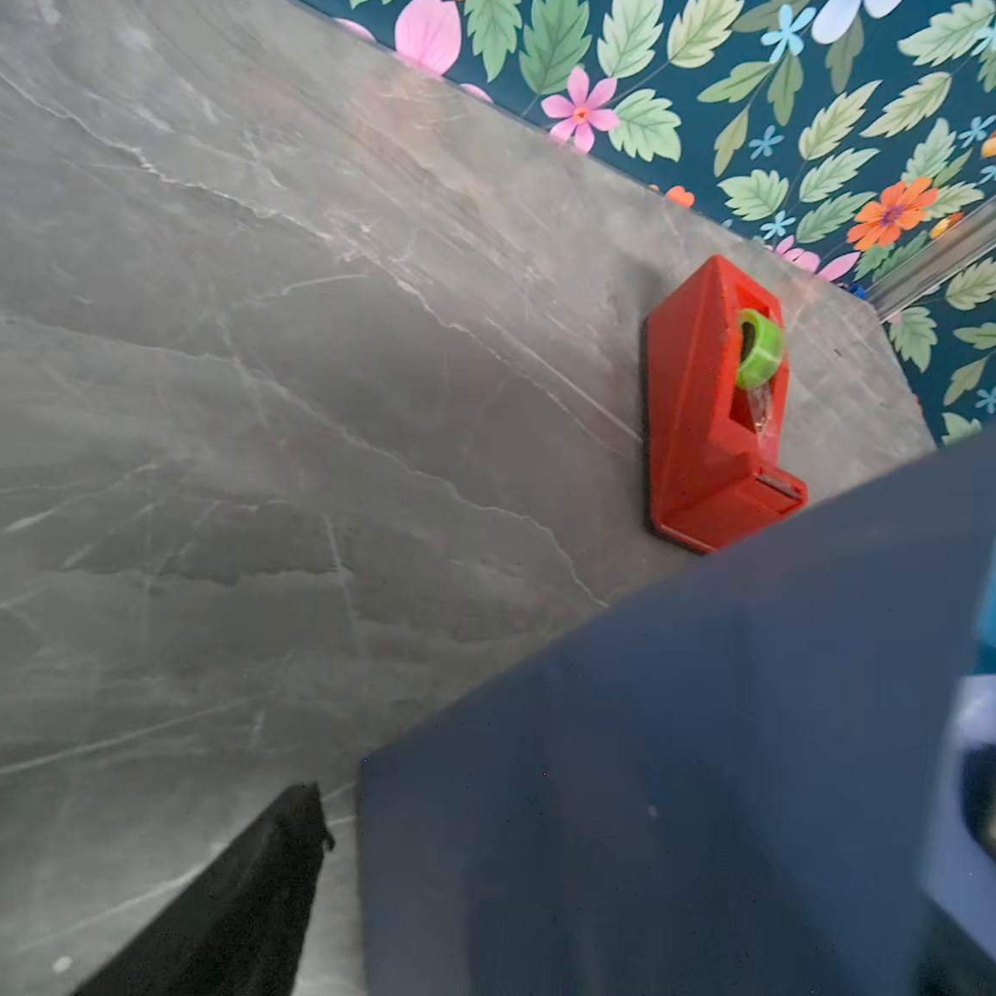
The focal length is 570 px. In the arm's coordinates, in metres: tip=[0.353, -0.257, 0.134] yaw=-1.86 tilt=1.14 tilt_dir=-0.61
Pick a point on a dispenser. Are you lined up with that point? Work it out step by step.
Dispenser: at (711, 415)
Going straight down, the gripper lands at: (337, 853)
Gap right in the image ≈ 0.138 m
Gap up in the image ≈ 0.182 m
Image right, in the arm's axes = (cos(yaw), sin(yaw)) = (cos(-1.86), sin(-1.86)) = (-0.285, -0.958)
Image up, in the arm's axes = (-sin(yaw), cos(yaw)) = (0.958, -0.285)
Move = gap right × image right + gap up × image up = 0.138 × (-0.285, -0.958) + 0.182 × (0.958, -0.285) = (0.135, -0.184) m
Target = tip + move = (0.353, -0.257) + (0.135, -0.184) = (0.488, -0.441) m
Length of the move = √(0.135² + (-0.184)²) = 0.228 m
Lined up (within 0.02 m)? 0.228 ≥ 0.02, so no
